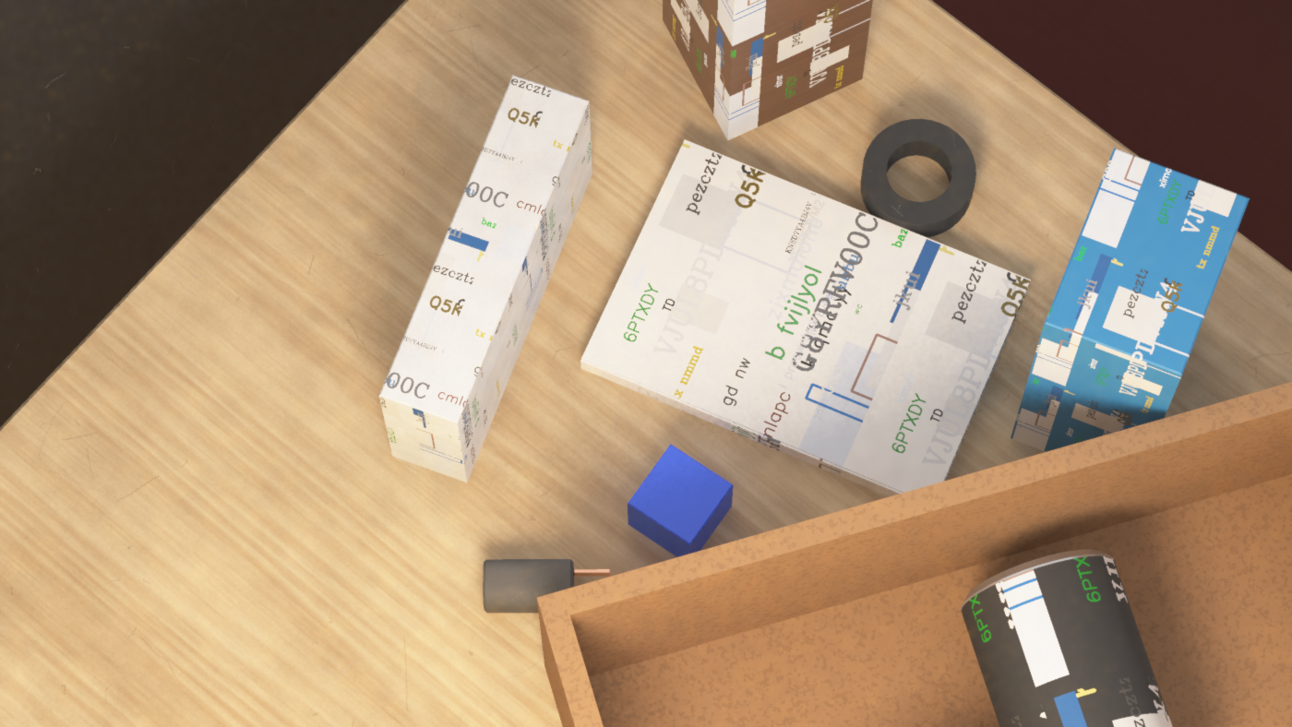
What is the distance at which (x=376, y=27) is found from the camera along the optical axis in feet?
7.298

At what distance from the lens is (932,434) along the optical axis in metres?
1.757

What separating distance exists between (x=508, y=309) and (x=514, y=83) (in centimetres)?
10.9

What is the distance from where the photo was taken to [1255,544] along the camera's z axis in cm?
174.9

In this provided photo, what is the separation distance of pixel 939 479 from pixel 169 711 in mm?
377

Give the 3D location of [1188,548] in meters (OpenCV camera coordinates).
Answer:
(0.256, 0.087, 1.748)

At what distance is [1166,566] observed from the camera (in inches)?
68.71

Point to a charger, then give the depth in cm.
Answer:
[527, 582], 172.1 cm

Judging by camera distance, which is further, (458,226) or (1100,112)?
(1100,112)

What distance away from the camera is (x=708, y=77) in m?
1.795

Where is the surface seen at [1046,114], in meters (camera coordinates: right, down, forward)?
(0.198, -0.123, 1.824)

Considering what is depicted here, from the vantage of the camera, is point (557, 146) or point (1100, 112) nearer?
point (557, 146)

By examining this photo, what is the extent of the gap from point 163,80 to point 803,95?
15.39 inches

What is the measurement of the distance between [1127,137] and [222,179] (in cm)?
76.8

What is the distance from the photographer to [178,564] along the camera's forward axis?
1.750 m

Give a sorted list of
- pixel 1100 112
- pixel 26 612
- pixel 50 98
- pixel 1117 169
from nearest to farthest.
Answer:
1. pixel 1117 169
2. pixel 26 612
3. pixel 50 98
4. pixel 1100 112

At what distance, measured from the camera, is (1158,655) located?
173.1cm

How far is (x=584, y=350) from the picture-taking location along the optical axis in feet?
5.854
